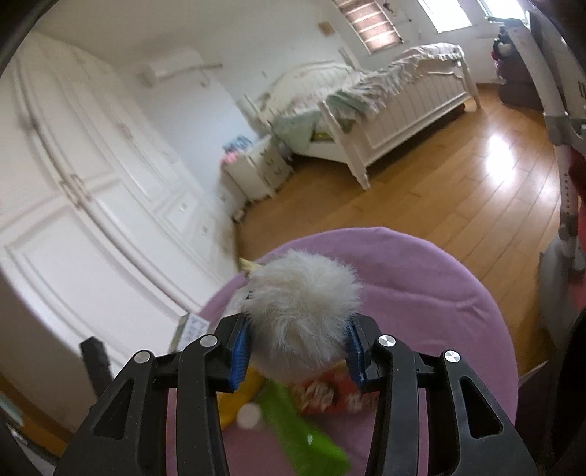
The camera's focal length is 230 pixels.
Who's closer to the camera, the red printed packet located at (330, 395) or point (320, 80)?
the red printed packet located at (330, 395)
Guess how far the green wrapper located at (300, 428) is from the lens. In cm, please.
18.0 centimeters
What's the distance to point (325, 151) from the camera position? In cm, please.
188.0 centimeters
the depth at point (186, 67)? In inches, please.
82.6 inches
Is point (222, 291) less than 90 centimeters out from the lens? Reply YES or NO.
YES
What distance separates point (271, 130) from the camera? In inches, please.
118.3 inches
